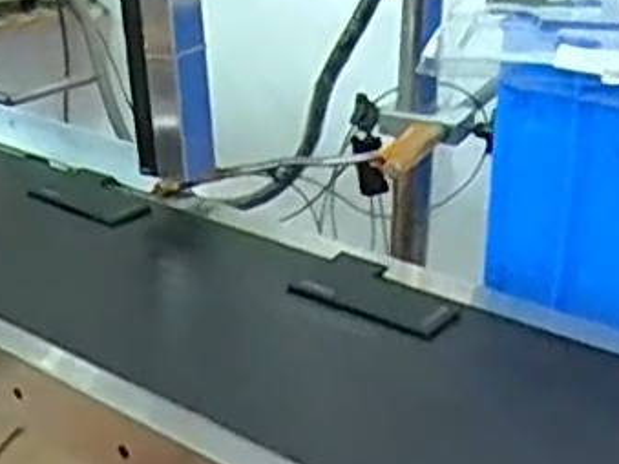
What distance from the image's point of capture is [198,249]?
0.829 metres

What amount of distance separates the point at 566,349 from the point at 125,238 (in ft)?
1.123

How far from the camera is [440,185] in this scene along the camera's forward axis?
1.138m

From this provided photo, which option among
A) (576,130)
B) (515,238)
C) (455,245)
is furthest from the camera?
(455,245)

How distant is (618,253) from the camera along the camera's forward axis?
2.682ft

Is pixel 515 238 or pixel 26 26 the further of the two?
pixel 26 26

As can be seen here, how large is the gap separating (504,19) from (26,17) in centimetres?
127.3

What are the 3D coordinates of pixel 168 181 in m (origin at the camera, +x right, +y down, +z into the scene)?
(-0.112, -0.040, 0.830)

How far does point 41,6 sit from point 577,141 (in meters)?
1.409

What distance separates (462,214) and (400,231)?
102mm

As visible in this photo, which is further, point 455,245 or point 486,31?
point 455,245

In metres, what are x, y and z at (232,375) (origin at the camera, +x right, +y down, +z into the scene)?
(-0.063, 0.116, 0.853)

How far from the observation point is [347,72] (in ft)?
4.166

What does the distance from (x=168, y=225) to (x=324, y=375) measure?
0.554 ft

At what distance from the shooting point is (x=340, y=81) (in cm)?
128.0

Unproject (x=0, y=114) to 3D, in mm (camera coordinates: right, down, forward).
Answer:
(-307, -117, 1019)

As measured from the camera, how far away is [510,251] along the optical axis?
0.877 m

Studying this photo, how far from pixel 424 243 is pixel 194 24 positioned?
0.397 m

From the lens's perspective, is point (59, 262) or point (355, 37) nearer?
point (59, 262)

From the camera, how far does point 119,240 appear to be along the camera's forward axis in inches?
31.64

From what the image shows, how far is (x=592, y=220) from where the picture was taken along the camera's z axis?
81.6 cm

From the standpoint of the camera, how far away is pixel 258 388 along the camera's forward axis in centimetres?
83.3

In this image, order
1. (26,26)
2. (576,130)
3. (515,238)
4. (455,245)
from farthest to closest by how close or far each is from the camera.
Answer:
(26,26) → (455,245) → (515,238) → (576,130)
